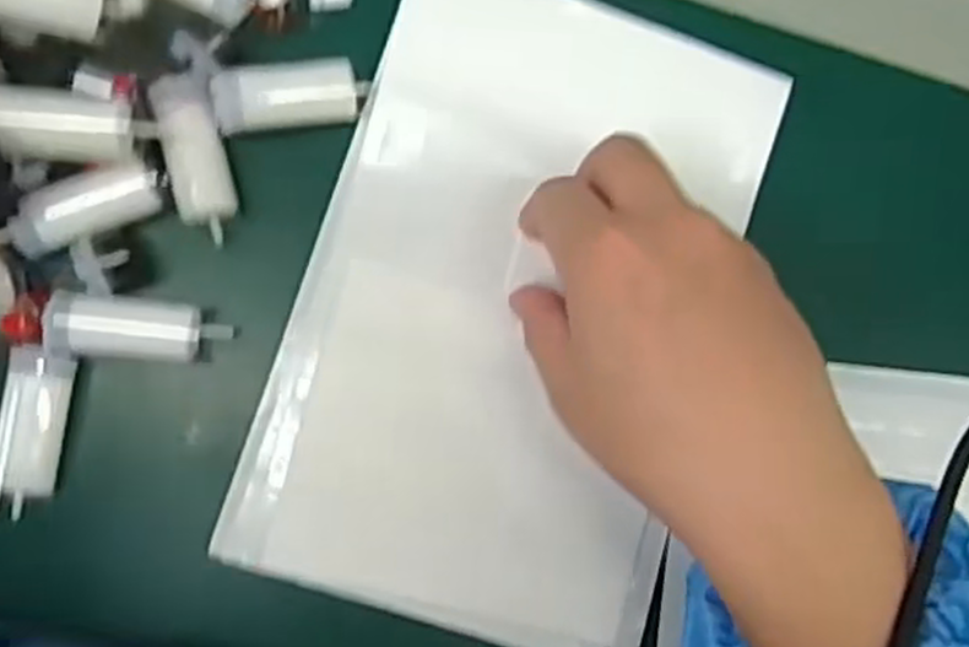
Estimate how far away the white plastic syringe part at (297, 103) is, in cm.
34.8
